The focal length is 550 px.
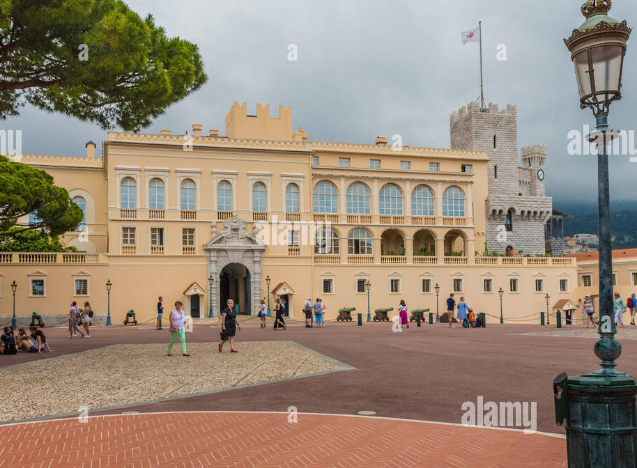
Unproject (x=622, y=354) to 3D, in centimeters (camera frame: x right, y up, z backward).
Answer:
(833, -332, -1524)

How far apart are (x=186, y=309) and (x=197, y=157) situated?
11.6 metres

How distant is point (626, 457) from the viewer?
4.04 meters

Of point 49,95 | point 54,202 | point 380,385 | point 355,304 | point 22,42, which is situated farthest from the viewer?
point 355,304

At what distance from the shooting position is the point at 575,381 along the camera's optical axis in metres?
4.15

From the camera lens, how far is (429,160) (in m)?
50.8

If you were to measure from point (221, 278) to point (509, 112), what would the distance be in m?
35.2

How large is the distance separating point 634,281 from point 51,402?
59006 mm

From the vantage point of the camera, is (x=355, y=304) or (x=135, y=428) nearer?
(x=135, y=428)

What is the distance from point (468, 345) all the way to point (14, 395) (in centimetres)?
1393

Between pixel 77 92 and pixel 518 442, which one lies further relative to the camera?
pixel 77 92

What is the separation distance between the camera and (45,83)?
52.4 feet

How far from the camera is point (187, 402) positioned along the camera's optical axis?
8.74m

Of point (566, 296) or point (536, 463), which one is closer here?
point (536, 463)

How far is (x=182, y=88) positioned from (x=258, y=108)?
30.0m

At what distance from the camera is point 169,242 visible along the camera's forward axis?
40283mm

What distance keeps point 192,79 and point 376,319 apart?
2761 centimetres

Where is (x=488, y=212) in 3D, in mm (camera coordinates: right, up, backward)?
(17039, 2056, -55988)

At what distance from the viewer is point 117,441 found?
627cm

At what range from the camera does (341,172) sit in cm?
4641

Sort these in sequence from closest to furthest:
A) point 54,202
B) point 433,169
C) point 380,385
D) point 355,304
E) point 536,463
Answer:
point 536,463 < point 380,385 < point 54,202 < point 355,304 < point 433,169

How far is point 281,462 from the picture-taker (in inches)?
211

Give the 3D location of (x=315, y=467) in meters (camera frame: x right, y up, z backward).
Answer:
(-0.03, -2.28, -5.22)
